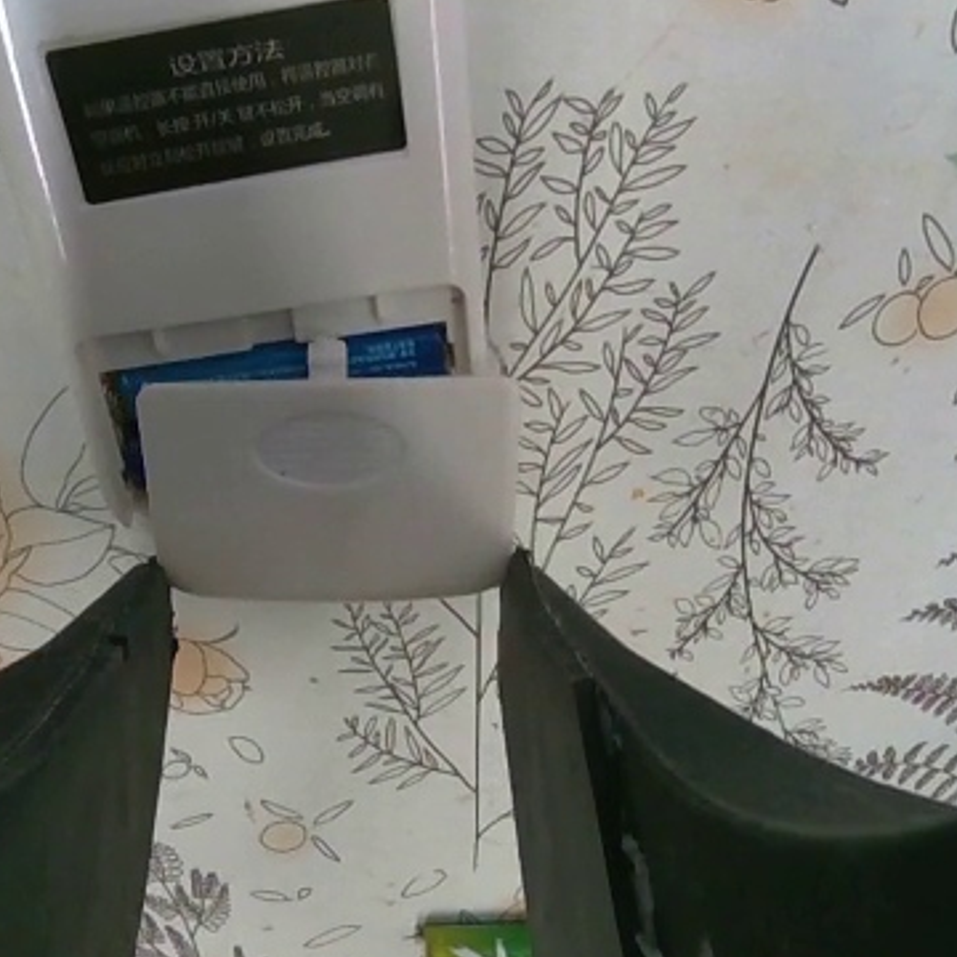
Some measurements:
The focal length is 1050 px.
> the black label located at [227, 99] how wide
Answer in a sentence.
It's about 1.6 centimeters across.
> longest dimension the black label located at [227, 99]
Tell me briefly.
Looks like 3.6 centimeters.
> I want to know how far the black label located at [227, 99] is from the camera. Tell me briefly.
Somewhere near 11.3 centimeters.
